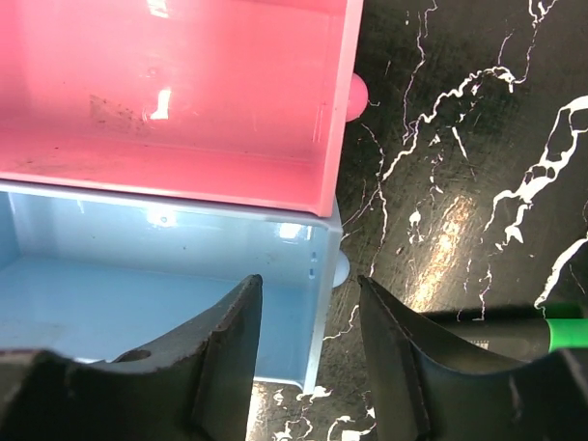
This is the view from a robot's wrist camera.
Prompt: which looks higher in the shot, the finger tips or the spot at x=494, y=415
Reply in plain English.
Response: In the shot, the finger tips appear higher than the spot at x=494, y=415.

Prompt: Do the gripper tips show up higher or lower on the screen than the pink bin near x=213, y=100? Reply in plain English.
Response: In the image, the gripper tips appear lower than the pink bin near x=213, y=100.

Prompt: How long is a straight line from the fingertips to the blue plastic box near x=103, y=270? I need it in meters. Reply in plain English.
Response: Distance is 0.128 meters.

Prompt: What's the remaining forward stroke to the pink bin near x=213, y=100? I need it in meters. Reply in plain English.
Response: Roughly 0.084 meters ahead of the tips.

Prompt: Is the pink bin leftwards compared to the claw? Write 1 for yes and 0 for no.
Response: 1

